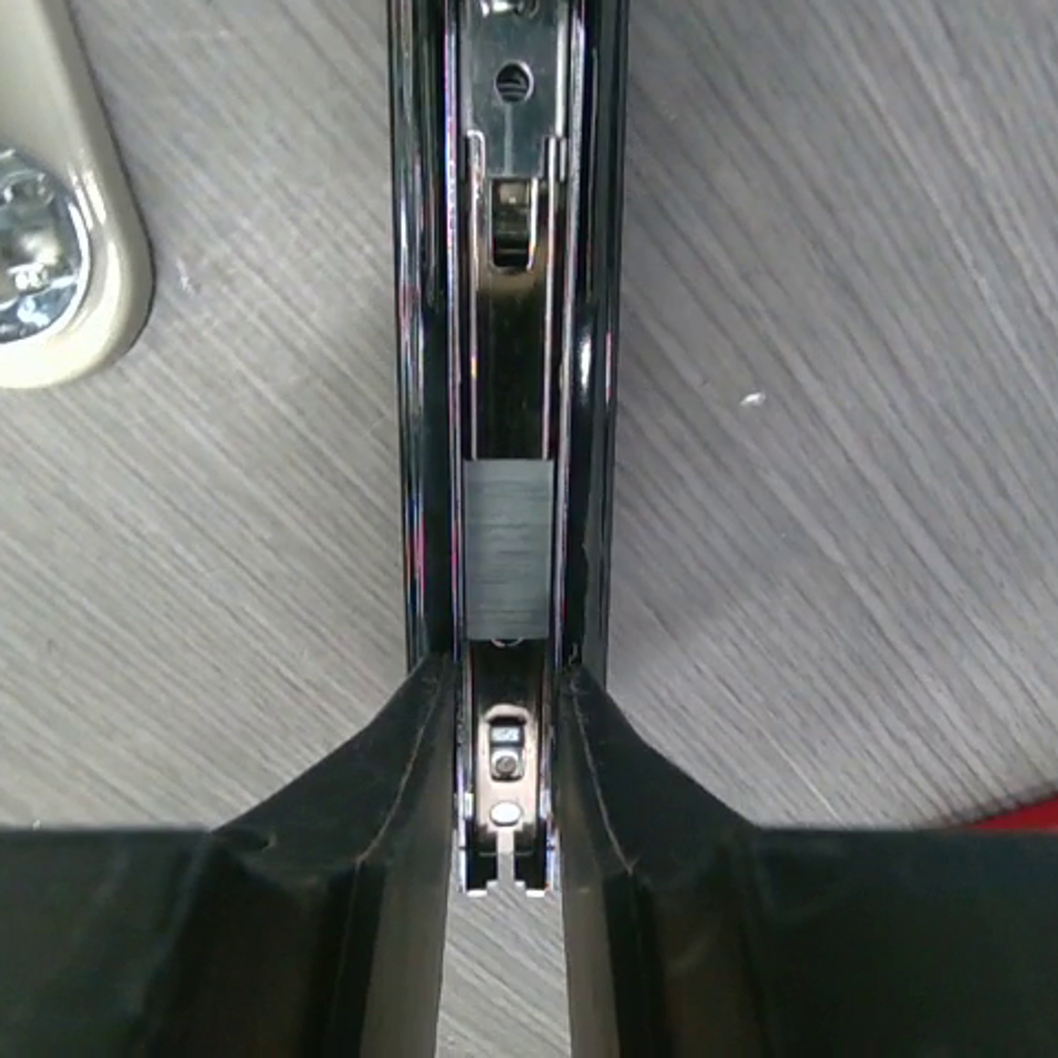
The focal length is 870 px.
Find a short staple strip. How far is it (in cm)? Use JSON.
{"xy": [510, 552], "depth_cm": 12.7}
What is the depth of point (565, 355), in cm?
11.8
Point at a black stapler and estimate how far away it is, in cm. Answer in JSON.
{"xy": [413, 331], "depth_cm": 11.8}
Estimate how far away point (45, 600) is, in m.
0.151
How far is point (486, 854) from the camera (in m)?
0.148
